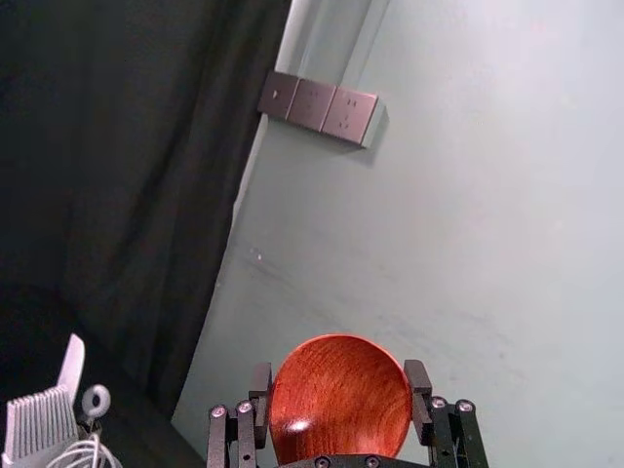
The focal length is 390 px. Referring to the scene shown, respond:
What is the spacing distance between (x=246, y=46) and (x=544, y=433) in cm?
84.1

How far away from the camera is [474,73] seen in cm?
61.1

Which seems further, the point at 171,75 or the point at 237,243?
the point at 237,243

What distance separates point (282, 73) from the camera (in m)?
0.78

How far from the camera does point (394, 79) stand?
0.68 metres

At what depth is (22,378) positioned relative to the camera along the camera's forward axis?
0.54 metres

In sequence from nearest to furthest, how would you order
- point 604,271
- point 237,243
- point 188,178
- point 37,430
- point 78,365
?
point 37,430, point 78,365, point 604,271, point 188,178, point 237,243

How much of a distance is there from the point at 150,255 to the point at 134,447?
41.7 cm

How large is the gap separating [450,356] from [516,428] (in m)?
0.14

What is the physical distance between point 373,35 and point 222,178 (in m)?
0.41

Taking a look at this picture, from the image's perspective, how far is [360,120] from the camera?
68.1 cm

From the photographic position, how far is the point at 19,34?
1.831ft

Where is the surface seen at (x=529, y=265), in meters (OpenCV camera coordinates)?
(0.327, 0.046, 0.572)

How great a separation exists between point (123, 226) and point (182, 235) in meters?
0.12

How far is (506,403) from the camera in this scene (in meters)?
0.59

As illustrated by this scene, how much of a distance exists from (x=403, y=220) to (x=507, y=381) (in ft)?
0.99

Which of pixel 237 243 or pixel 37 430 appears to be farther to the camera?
pixel 237 243

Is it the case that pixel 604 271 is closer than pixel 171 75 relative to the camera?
Yes

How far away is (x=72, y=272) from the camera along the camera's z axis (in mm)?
759

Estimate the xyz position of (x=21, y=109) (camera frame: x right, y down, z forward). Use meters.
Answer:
(-0.455, -0.197, 0.598)

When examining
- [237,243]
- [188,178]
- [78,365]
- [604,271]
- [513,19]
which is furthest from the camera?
[237,243]

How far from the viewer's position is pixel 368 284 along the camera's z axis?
712 millimetres

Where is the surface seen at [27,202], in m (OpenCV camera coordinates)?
(-0.491, -0.056, 0.658)
